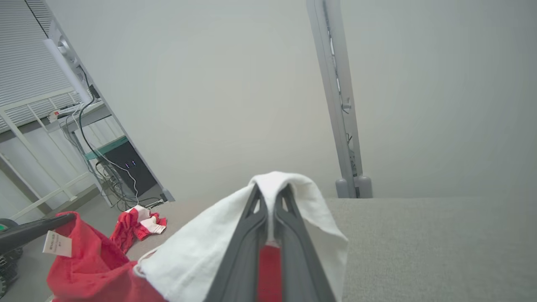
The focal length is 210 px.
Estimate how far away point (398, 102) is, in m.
0.54
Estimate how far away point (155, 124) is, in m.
0.93
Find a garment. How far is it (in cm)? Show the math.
Pixel: (139, 223)
Edge pixels: (127, 210), (143, 239)
Apparent size = sqrt((143 - 127)^2 + (239 - 210)^2) = 33 px
True size: about 8.4 cm
Distance = focal length * true size / apparent size = 210 * 8.4 / 33 = 53.5 cm
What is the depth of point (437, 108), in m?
0.51
